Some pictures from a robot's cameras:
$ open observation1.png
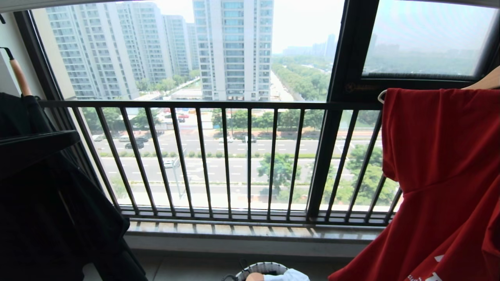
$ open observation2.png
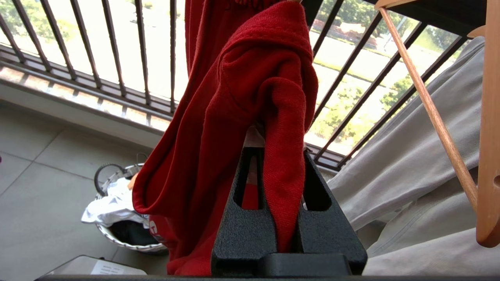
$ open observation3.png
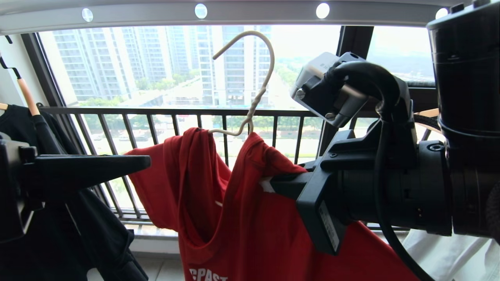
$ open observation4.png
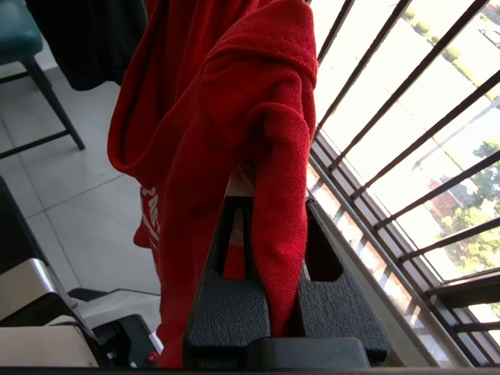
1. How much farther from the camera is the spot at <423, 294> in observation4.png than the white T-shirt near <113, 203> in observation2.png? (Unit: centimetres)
15
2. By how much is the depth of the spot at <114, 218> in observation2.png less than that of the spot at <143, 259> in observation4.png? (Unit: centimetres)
38
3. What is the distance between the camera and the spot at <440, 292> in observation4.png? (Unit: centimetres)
101
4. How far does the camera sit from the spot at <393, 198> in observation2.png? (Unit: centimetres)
56
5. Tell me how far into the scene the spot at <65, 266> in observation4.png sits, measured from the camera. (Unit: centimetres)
120
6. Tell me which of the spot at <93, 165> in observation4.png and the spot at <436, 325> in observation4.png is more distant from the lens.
spot at <93, 165> in observation4.png
